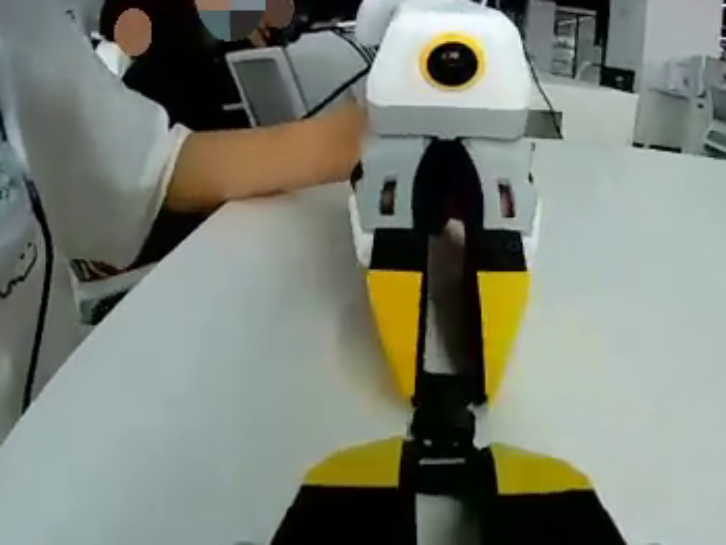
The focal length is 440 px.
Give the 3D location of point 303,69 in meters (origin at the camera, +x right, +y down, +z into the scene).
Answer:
(-0.195, -0.589, 1.189)

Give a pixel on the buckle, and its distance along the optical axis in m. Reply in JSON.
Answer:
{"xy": [442, 436], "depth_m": 0.133}

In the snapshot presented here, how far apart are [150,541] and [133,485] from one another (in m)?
0.024

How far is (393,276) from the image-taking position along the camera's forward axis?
0.166 m

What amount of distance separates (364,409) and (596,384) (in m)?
0.092

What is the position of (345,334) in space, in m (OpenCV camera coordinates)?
(-0.008, 0.027, 0.194)

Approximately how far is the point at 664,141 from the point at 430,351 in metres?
4.631

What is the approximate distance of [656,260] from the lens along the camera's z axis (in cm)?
24.6

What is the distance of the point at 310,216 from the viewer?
324 mm

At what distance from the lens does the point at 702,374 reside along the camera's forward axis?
0.483ft

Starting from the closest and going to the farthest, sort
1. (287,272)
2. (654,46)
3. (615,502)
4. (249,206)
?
(615,502), (287,272), (249,206), (654,46)

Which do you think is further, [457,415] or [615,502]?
[457,415]

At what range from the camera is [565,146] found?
0.554 metres

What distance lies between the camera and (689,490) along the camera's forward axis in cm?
10.0

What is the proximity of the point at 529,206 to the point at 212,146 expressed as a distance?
282mm

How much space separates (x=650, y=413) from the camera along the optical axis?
0.134 meters

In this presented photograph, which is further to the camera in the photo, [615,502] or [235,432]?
[235,432]

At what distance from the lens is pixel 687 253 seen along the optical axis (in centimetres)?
25.0
